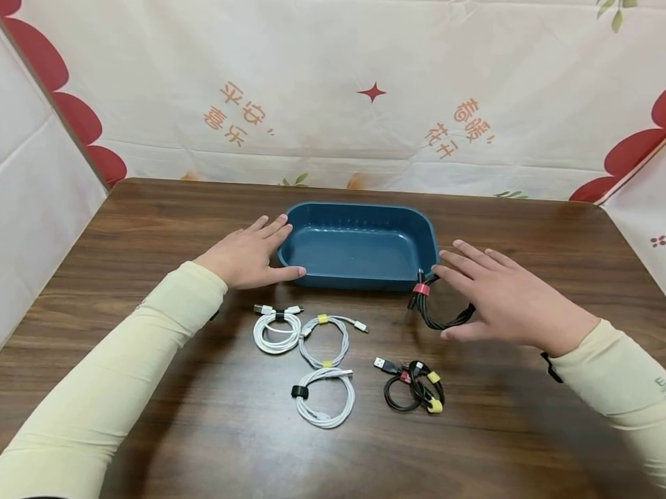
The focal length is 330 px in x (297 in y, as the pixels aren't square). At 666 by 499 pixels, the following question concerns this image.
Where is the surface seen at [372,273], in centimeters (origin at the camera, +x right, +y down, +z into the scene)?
(6.1, 4.2, 51.8)

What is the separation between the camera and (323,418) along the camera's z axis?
401mm

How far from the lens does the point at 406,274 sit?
0.513 meters

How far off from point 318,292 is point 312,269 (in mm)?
42

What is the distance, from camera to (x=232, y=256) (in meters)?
0.411

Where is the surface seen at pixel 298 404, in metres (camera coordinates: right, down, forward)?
(-0.044, 0.217, 0.413)

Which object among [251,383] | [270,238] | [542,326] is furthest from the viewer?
[270,238]

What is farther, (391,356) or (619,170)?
(619,170)

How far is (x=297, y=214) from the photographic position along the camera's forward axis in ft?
1.816

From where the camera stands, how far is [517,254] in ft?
1.911

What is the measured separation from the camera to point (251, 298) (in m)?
0.517

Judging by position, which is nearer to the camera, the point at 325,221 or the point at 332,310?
the point at 332,310

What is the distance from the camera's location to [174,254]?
0.558 metres

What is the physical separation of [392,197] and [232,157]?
32.5 cm

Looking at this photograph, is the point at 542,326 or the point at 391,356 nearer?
the point at 542,326

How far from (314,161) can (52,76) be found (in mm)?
429

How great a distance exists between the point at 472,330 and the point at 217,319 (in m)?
0.346

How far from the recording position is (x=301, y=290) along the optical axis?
0.525 metres

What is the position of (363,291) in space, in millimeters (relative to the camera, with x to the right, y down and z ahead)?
(49, 74, 529)

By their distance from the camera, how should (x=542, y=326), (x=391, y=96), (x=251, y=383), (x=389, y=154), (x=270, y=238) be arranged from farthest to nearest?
(x=389, y=154), (x=391, y=96), (x=270, y=238), (x=251, y=383), (x=542, y=326)

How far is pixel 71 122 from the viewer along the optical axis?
555 mm

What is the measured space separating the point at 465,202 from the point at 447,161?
0.106m

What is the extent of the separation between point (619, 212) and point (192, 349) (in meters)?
0.811
